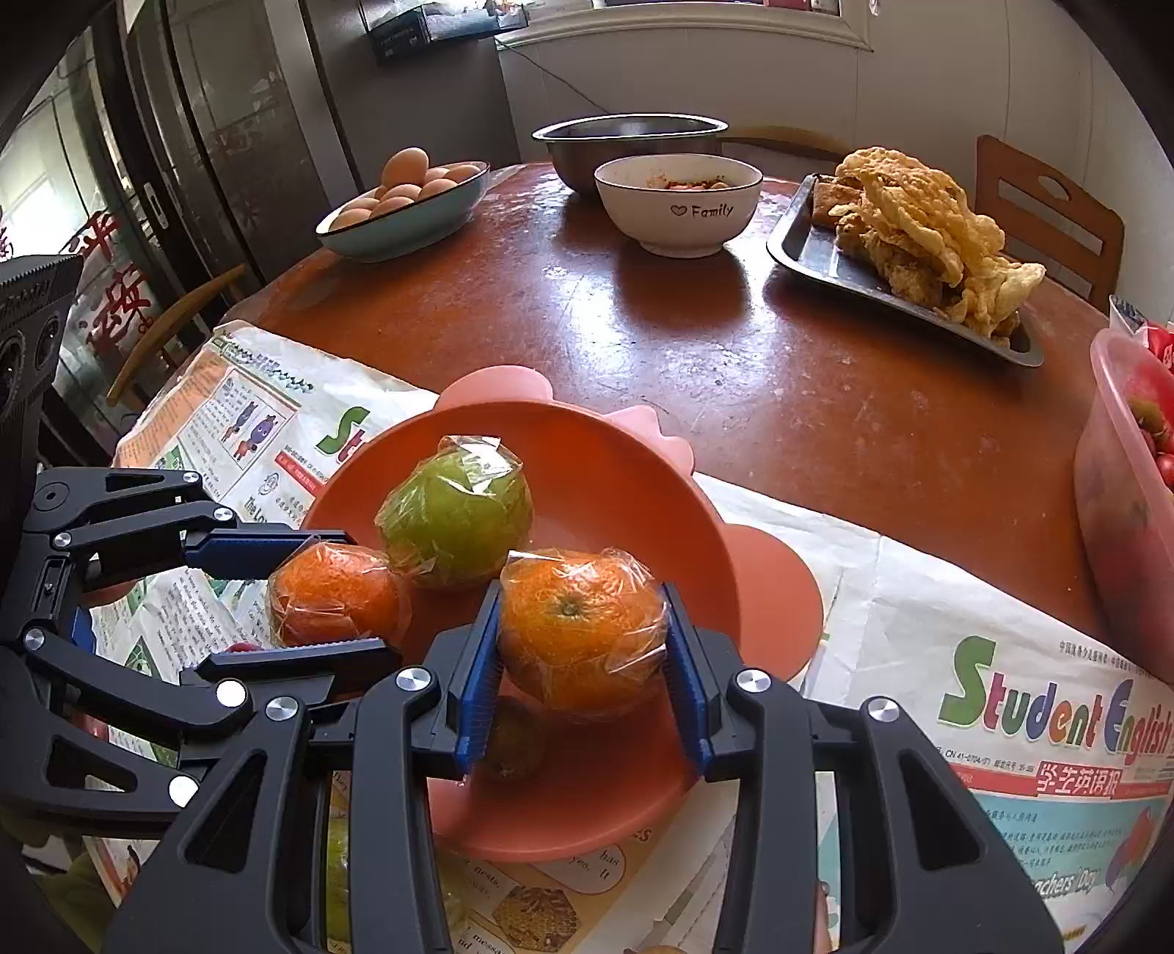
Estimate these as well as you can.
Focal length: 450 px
Prompt: Measured against the white bowl located at (674, 223), does the green fruit located at (450, 525) sit left or right in the frame?
Response: Left

Prompt: What is the depth of the steel bowl located at (580, 147) relative to the orange located at (580, 637), as seen from the camera: farther or closer?
Response: Farther

Prompt: Is the green fruit located at (450, 525) at a smaller or larger distance from the camera than the white bowl located at (674, 223)? Say closer or farther.
Response: Closer

Prompt: Is the orange located at (580, 637) narrow enough relative to a 88 millimeters gripper opening?
Response: Yes

Prompt: In this photo, which way must the green fruit located at (450, 525) travel vertically to reach the steel bowl located at (580, 147): up or down?
Response: Up

Prompt: To get the green fruit located at (450, 525) onto the white bowl located at (674, 223), is the required image direction down or up?
Response: Up

